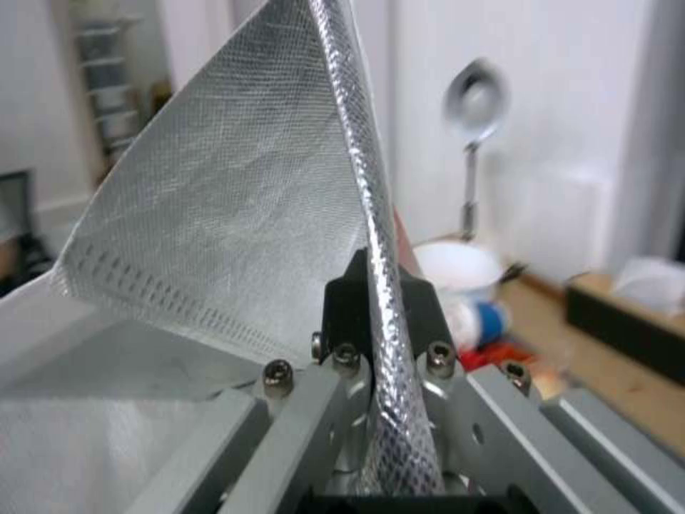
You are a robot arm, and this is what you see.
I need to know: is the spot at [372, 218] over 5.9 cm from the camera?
Yes.

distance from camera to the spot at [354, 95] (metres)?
0.125 m.

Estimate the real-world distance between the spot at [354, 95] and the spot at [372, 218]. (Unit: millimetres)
36 mm.

